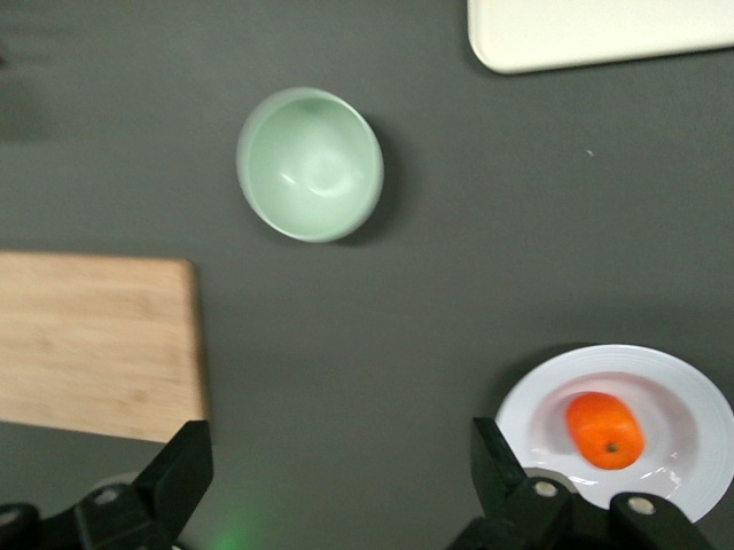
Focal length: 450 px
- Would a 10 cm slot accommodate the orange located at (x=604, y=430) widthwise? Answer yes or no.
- yes
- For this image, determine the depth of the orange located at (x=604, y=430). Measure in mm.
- Estimated at 405 mm.
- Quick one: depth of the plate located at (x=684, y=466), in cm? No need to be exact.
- Its depth is about 43 cm.
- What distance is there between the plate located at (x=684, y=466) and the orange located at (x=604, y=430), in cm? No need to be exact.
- Estimated: 11 cm.
